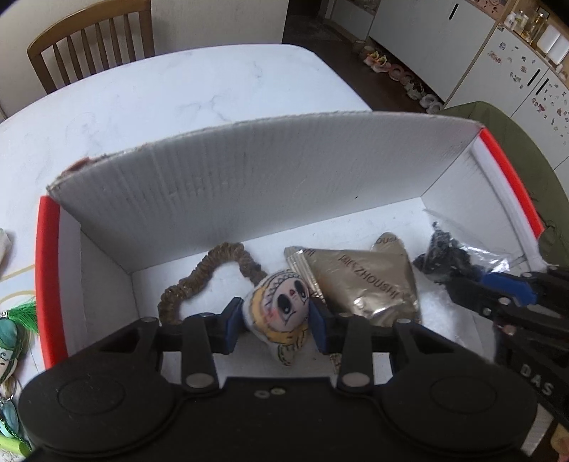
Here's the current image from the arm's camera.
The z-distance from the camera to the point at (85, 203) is 9.6 centimetres.
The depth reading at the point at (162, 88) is 26.1 centimetres.
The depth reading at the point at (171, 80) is 26.8 centimetres.
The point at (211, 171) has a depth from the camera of 11.8 centimetres.
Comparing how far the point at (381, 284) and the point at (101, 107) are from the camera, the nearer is the point at (381, 284).
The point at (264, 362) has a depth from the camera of 16.5 centimetres.
